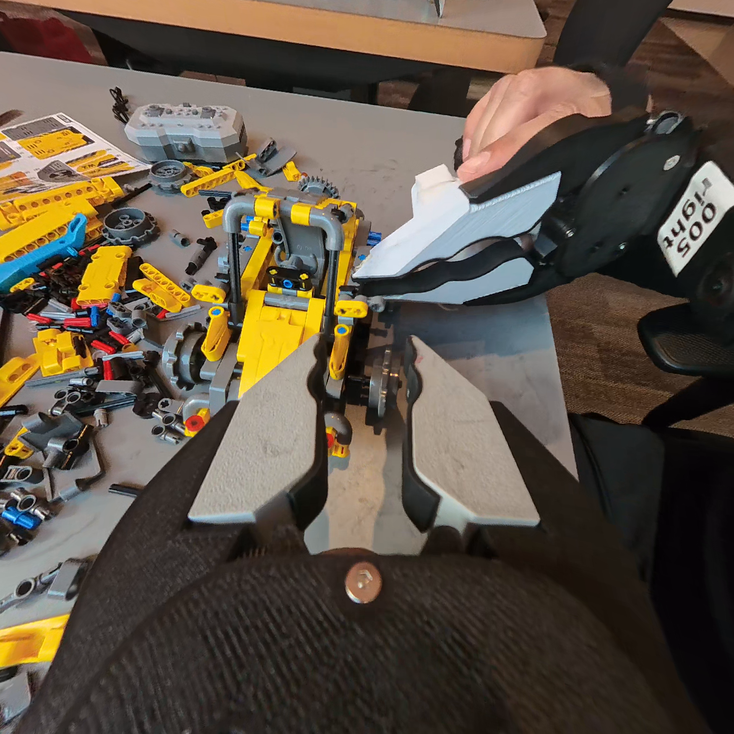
<question>Can you tell how far pixel (125,455) is from the camera? Measure in mm.</question>
<answer>around 169 mm</answer>
<question>how far away is pixel (243,429) from the camera in this shot
Measure in mm.</question>
<answer>around 83 mm</answer>
<question>Say the depth of pixel (437,196). Measure in mm.</question>
<answer>around 158 mm</answer>
<question>Depth-wise, which is further back, pixel (726,99) or pixel (341,500)?</question>
<answer>pixel (726,99)</answer>
